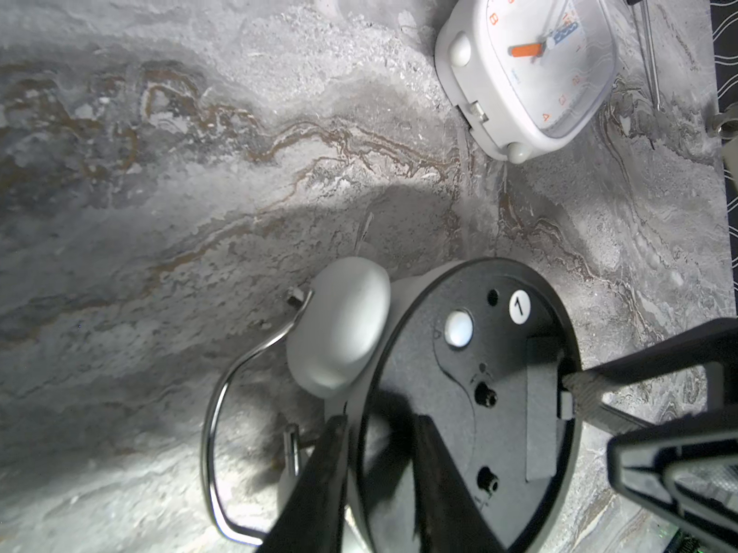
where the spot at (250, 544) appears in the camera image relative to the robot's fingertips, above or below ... Below
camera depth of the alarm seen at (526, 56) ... 14.9 cm
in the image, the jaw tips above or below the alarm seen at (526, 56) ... Below
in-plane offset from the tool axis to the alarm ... Right 6.9 cm, up 10.4 cm
